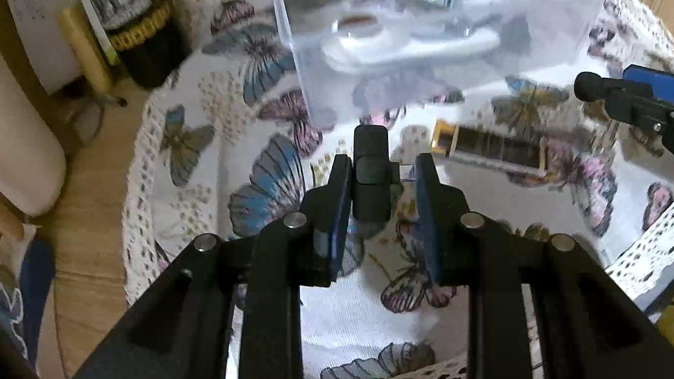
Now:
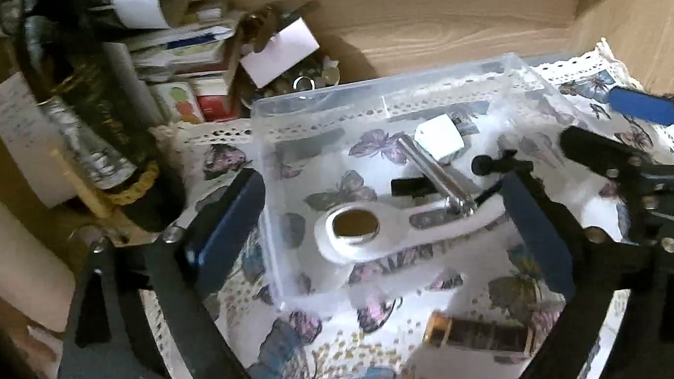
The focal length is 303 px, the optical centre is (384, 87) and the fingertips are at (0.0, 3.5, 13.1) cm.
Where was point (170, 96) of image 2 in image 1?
out of view
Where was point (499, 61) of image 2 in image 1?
out of view
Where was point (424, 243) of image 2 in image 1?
[425, 58]
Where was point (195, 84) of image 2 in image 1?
out of view
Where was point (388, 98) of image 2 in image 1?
out of view
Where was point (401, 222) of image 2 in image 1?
[403, 31]
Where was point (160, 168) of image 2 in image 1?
[171, 13]
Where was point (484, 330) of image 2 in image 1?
[494, 138]
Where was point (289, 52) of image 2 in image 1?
out of view
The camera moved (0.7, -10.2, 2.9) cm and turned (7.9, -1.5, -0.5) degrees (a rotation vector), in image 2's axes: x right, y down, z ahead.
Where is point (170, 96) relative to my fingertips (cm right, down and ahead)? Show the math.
Same point in image 1: out of view, so can't triangulate
Depth by eye ≈ 20.6 cm
Right of the camera ≈ -17.8 cm
Down from the camera ≈ 0.7 cm
From the fingertips = (right, down, depth) - fingertips = (-17.8, 0.7, 20.6) - (0.0, 3.5, 13.1) = (-17.8, -2.8, 7.5) cm
If I closed now, would that point be between the fingertips? no
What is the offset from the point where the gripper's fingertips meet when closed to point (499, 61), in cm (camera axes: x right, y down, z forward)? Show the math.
Same point in image 1: out of view, so can't triangulate
Depth by eye ≈ 28.8 cm
Right of the camera ≈ 11.5 cm
Down from the camera ≈ -2.6 cm
From the fingertips = (right, down, depth) - fingertips = (11.5, -2.6, 28.8) - (0.0, 3.5, 13.1) = (11.5, -6.1, 15.7) cm
If I closed now, would that point be between the fingertips? no
